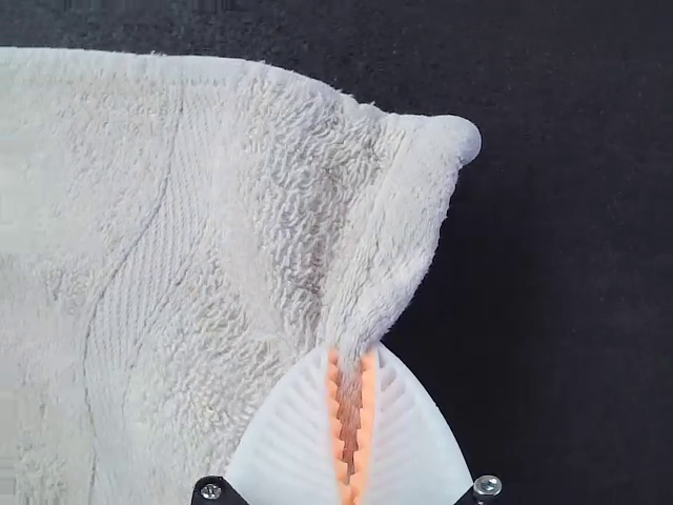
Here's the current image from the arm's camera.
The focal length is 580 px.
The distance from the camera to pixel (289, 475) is 10.3 centimetres.
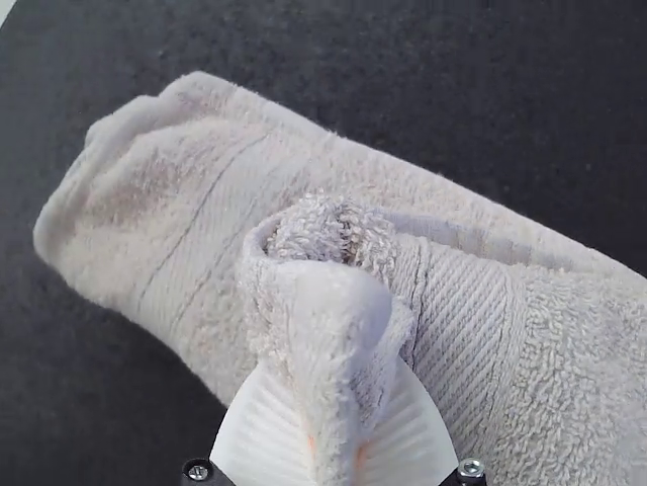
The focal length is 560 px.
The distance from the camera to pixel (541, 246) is 15.5 centimetres.
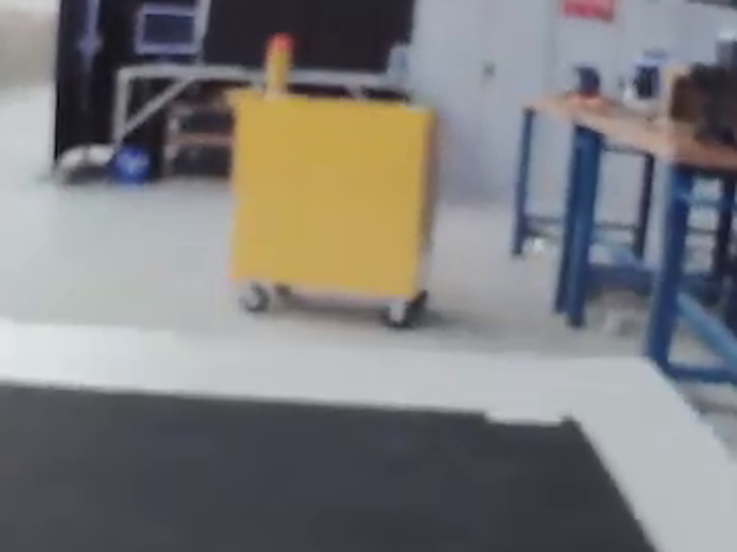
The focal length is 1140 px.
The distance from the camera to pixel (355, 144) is 414.3 centimetres.
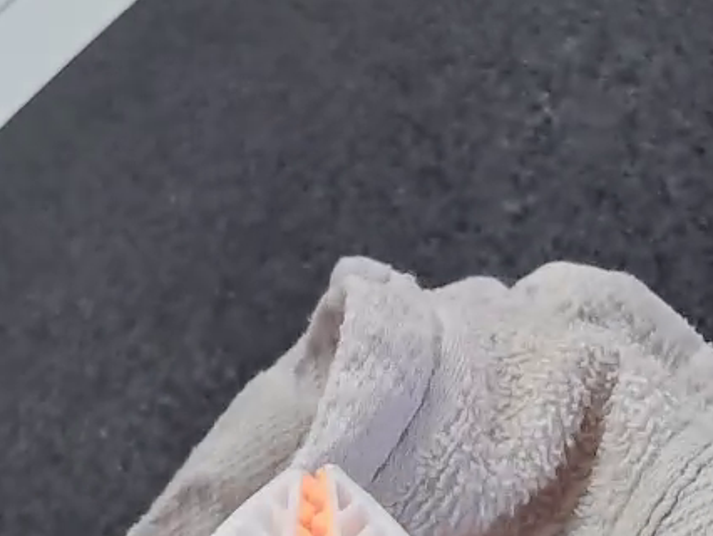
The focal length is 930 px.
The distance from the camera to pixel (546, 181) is 21.9 centimetres.
